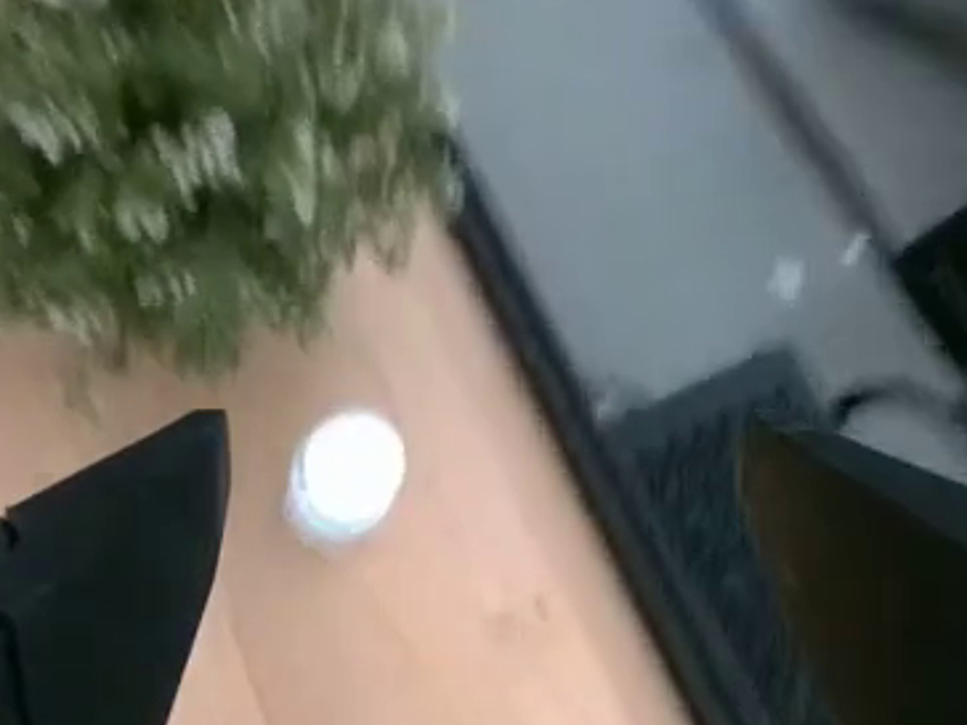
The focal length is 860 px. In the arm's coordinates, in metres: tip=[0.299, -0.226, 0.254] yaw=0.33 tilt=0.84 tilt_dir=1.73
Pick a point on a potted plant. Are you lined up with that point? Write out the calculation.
Potted plant: at (136, 134)
Spot straight below the gripper: (301, 631)
Offset right in the picture ≈ -0.061 m
Offset up in the picture ≈ 0.094 m
Picture right, in the arm's axes = (cos(yaw), sin(yaw)) = (cos(0.33), sin(0.33)) = (0.946, 0.324)
Picture up, in the arm's axes = (-sin(yaw), cos(yaw)) = (-0.324, 0.946)
Move = offset right × picture right + offset up × picture up = -0.061 × (0.946, 0.324) + 0.094 × (-0.324, 0.946) = (-0.088, 0.069) m
New position = tip + move = (0.299, -0.226) + (-0.088, 0.069) = (0.211, -0.157) m
Length of the move = √((-0.088)² + 0.069²) = 0.112 m
Lined up (within 0.02 m)? 0.112 ≥ 0.02, so no
